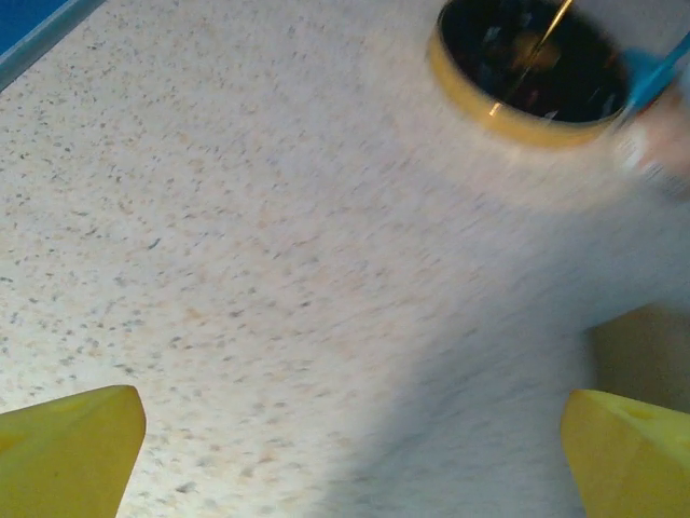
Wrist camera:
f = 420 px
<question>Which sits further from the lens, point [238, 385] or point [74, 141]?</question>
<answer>point [74, 141]</answer>
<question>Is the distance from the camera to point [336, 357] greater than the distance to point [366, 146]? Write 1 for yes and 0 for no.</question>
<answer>0</answer>
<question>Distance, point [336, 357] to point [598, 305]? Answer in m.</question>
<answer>0.161</answer>
